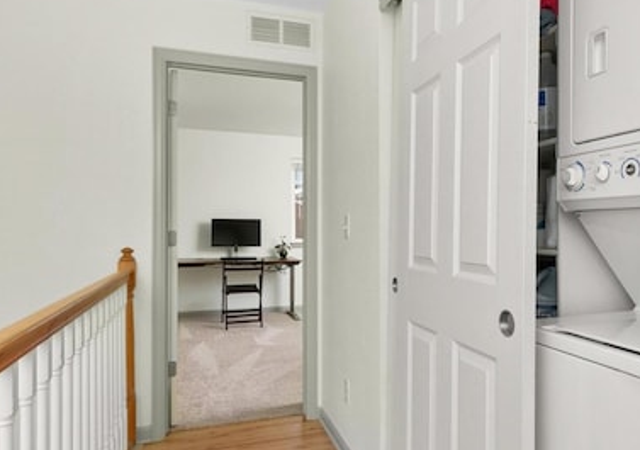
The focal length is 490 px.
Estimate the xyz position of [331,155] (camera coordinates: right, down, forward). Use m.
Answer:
(0.09, -0.40, 2.93)

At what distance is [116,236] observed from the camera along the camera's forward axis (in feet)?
9.74

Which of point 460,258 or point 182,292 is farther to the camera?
point 182,292

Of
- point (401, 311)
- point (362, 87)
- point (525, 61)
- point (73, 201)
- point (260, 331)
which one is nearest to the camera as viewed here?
point (525, 61)

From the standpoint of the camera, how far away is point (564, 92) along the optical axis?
1196mm

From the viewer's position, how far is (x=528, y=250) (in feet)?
3.50

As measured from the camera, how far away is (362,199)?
234cm

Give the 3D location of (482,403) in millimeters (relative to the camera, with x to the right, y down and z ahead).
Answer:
(430, 469, 1229)

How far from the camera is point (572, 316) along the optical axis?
3.93ft

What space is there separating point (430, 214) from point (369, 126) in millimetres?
806

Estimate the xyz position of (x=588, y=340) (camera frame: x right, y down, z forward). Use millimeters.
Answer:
(568, 244, 963)

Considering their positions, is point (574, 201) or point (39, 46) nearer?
point (574, 201)

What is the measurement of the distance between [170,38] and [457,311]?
247 centimetres

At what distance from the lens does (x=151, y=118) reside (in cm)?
303

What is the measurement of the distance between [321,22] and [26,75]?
1656 mm

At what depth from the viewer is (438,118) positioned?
5.07 ft

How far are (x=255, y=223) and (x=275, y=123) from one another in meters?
1.38

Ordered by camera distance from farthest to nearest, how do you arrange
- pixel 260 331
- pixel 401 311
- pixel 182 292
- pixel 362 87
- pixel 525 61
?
pixel 182 292, pixel 260 331, pixel 362 87, pixel 401 311, pixel 525 61

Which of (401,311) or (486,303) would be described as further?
(401,311)

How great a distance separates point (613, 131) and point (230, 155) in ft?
20.5

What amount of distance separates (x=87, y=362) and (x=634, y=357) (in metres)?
1.64

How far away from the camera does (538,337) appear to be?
110 centimetres

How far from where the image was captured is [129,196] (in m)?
2.99
